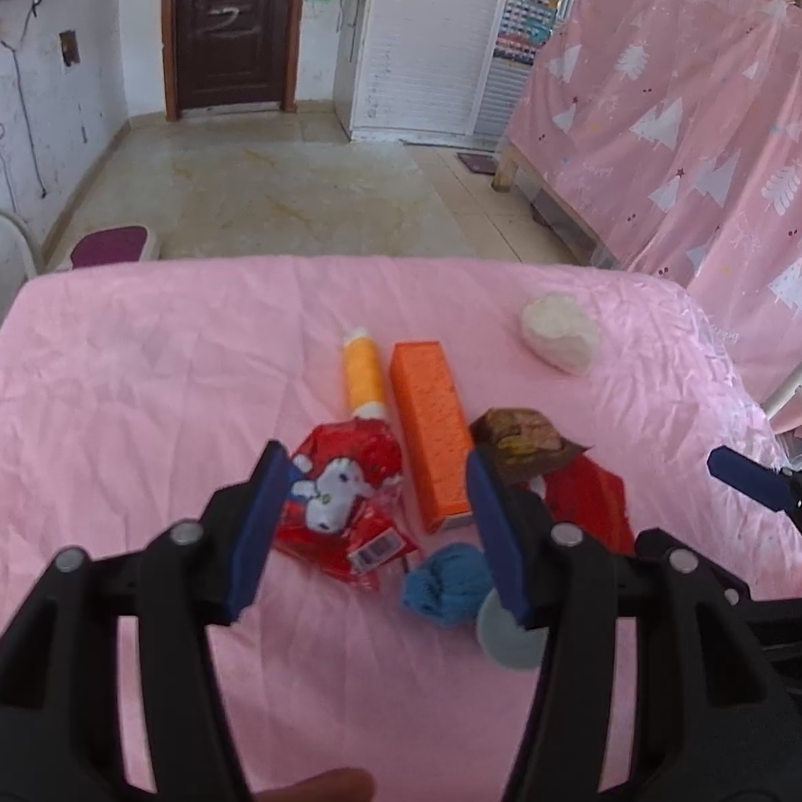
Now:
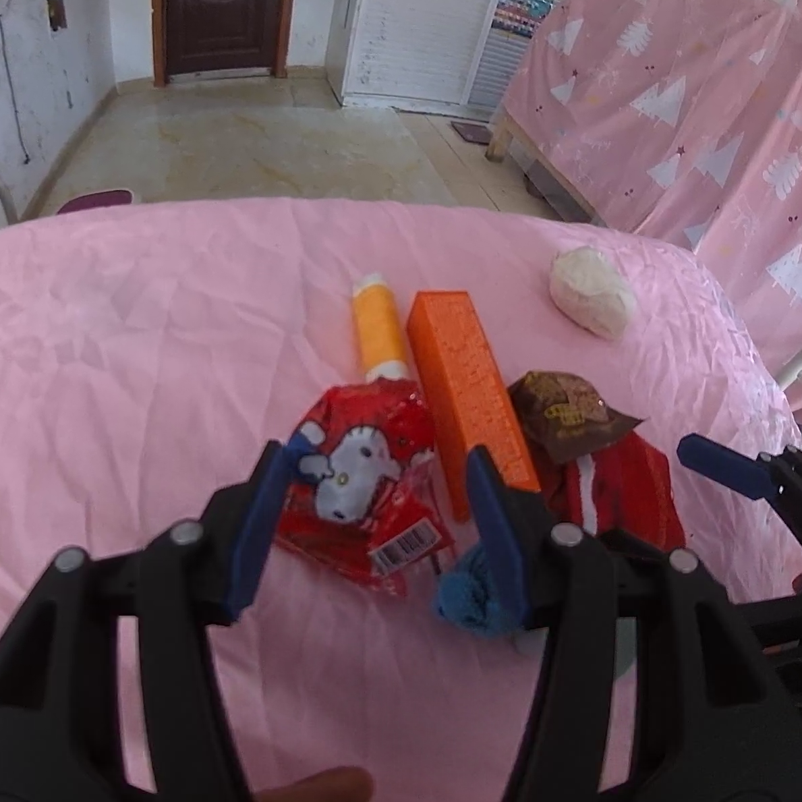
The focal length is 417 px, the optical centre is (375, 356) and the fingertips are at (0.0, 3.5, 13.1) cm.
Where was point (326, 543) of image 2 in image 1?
[315, 548]
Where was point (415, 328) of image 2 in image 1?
[395, 372]
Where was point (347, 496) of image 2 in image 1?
[329, 511]
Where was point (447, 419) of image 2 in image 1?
[417, 448]
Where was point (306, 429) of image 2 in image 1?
[298, 460]
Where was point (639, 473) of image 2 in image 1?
[591, 493]
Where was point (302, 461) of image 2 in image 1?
[294, 485]
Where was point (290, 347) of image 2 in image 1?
[291, 390]
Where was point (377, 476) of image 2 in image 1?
[353, 496]
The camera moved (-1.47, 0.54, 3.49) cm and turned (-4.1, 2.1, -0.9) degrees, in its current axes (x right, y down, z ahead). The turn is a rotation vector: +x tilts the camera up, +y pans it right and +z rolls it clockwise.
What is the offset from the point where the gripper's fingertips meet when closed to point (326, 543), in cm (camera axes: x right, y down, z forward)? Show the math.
In image 1: (315, 548)
Lens distortion: too large to triangulate
Estimated depth: about 11.4 cm
Right of the camera: about -1.5 cm
Down from the camera: about 5.5 cm
Offset = (right, down, depth) - fingertips = (-1.5, 5.5, 11.4) - (0.0, 3.5, 13.1) = (-1.5, 2.0, -1.7) cm
Is that point where the fingertips would close? maybe
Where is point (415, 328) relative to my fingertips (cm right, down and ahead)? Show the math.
In image 1: (395, 372)
Lens distortion: small
Corrected for the turn = (395, 372) rotated by (4.1, -2.1, 0.9) degrees = (380, 342)
Disparity in x = 380 - 415 = -35 px
Pixels from centre = 380 - 375 = 5 px
Depth = (focal length * move right - pixels from centre * move ahead) / disparity = (417 * (-1.47) - 5 * 3.49) / (-35) = (-612.99 - 17.45) / (-35) = -630.44 / (-35) = 18.0 cm
Right of the camera = (x - centre x) * depth / focal length = (415 - 375) * 18.0 / 417 = 1.7 cm
Down from the camera = (y - centre y) * depth / focal length = (328 - 356) * 18.0 / 417 = -1.2 cm
Offset = (right, down, depth) - fingertips = (1.7, -1.2, 18.0) - (0.0, 3.5, 13.1) = (1.7, -4.7, 4.9) cm
Is that point where the fingertips would close? no
